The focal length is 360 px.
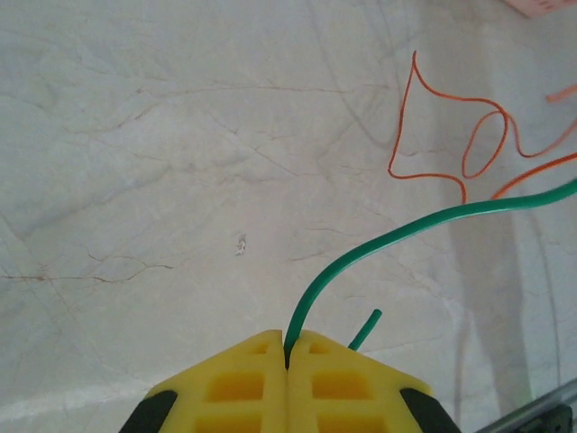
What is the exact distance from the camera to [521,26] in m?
0.376

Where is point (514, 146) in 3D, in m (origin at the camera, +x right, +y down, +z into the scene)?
(0.239, -0.074, 0.363)

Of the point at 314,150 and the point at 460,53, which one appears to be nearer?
the point at 314,150

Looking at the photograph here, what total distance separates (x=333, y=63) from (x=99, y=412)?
8.85 inches

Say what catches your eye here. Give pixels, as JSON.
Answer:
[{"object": "orange cable", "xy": [401, 116]}]

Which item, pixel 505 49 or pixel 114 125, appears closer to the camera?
pixel 114 125

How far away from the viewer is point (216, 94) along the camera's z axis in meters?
0.180

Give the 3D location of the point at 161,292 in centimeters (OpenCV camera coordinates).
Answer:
(-5.6, 3.5, 16.3)

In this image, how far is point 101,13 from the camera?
151mm

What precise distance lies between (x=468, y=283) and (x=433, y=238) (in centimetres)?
6.6

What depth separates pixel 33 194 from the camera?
137mm

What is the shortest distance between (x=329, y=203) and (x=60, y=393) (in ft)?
0.537

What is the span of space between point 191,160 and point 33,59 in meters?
0.072

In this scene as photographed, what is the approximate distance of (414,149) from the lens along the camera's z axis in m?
0.269

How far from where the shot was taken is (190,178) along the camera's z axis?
0.172 m

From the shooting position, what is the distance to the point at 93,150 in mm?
149

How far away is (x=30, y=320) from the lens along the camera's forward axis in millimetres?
135

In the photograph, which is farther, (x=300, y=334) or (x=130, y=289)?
(x=130, y=289)
